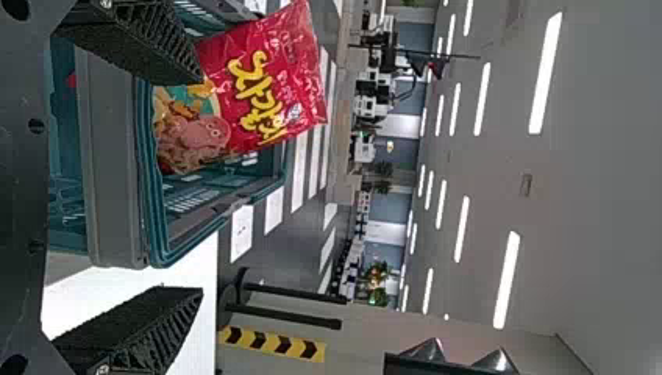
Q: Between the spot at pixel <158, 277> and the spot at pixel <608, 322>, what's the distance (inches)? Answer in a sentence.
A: The distance from the spot at pixel <158, 277> to the spot at pixel <608, 322> is 115.5 in.
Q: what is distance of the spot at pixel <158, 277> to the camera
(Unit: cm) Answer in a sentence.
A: The spot at pixel <158, 277> has a depth from the camera of 48.1 cm.
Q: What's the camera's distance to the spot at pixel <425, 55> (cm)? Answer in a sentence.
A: The depth of the spot at pixel <425, 55> is 604.8 cm.
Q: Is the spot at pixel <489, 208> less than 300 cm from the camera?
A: no
